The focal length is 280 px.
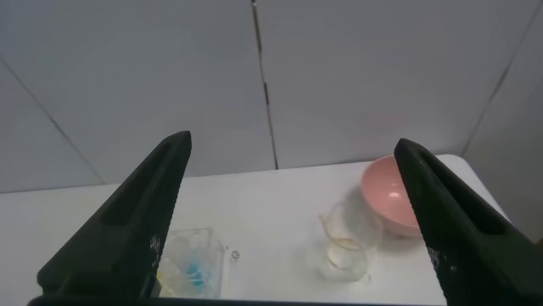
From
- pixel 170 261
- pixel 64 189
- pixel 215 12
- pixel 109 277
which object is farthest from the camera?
pixel 64 189

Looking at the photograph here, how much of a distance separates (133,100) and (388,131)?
471mm

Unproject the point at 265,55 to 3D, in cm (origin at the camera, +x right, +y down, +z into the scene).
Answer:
(-0.7, -15.4, 42.3)

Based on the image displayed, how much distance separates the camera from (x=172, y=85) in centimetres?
45.8

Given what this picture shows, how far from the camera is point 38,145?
0.55 m

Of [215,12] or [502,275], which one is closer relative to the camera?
[502,275]

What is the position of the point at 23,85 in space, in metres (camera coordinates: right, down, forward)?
(-0.410, -0.117, 0.453)

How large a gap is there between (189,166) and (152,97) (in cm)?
17.4

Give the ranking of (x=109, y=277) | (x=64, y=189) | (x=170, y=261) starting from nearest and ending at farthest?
(x=109, y=277) → (x=170, y=261) → (x=64, y=189)

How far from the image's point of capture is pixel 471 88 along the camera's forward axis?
1.539 feet

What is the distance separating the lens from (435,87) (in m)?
0.46

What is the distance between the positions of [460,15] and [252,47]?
29.8 cm

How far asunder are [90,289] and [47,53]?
50.0 centimetres

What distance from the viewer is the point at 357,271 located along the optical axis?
16.92 inches

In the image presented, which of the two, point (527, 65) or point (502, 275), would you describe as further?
point (527, 65)

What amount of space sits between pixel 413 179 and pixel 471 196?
22 mm

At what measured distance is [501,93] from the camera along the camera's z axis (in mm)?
475

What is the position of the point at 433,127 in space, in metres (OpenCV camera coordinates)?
(0.317, -0.054, 0.527)

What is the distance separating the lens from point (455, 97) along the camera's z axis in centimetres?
47.9

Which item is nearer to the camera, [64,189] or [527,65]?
[527,65]

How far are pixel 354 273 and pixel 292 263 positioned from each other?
0.322 feet

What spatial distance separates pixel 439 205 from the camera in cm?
8.8

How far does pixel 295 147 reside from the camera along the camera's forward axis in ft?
1.83
